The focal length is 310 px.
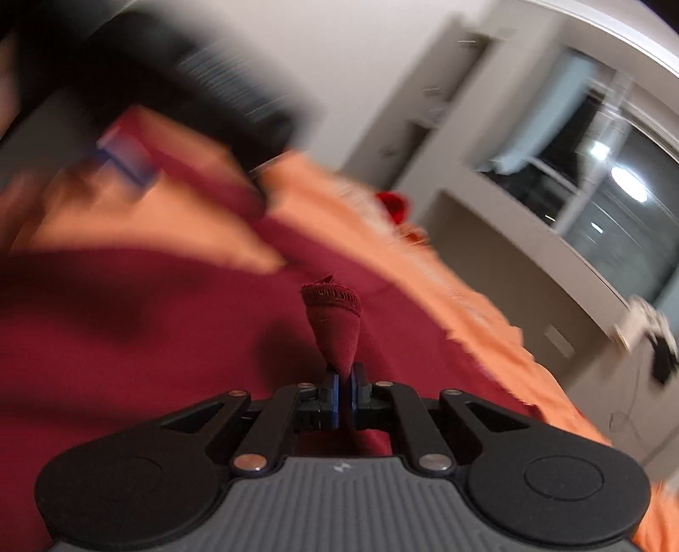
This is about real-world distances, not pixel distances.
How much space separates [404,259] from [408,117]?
74.40 inches

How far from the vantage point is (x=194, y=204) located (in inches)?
9.72

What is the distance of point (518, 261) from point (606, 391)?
1072 millimetres

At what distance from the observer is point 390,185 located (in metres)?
2.341

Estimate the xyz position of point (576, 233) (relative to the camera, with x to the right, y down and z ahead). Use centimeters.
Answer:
(176.0, -49.1, 186.3)

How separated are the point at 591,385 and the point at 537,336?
66.5 centimetres

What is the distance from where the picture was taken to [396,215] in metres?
1.210

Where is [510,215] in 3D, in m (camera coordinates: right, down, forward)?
(0.910, -0.449, 1.501)

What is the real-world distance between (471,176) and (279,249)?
66.83 inches

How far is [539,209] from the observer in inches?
79.06

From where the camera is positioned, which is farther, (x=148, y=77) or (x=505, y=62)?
(x=505, y=62)

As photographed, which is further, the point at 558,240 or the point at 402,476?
the point at 558,240

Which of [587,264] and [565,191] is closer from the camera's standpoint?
[587,264]

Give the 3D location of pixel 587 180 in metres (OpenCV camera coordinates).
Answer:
(1.778, -0.858, 1.660)

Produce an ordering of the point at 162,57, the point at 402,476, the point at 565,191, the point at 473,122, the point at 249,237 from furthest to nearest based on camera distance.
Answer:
1. the point at 565,191
2. the point at 473,122
3. the point at 249,237
4. the point at 162,57
5. the point at 402,476

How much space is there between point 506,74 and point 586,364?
5.916 feet

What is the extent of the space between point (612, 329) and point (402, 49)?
1.997 meters

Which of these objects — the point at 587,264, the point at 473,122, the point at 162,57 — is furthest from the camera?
the point at 473,122

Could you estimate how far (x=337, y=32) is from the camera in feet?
4.032

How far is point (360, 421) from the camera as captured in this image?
9.6 cm

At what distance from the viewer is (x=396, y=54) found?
1.492 meters

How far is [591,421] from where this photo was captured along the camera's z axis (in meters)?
1.152

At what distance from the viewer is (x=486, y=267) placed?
2.045 meters
